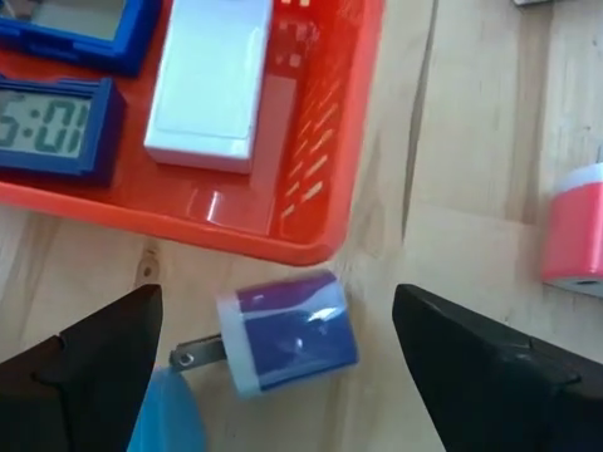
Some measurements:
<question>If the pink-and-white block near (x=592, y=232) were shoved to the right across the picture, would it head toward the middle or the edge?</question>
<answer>The edge.</answer>
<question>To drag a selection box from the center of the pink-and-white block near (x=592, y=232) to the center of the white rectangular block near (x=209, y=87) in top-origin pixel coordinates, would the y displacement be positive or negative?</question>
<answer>Negative.</answer>
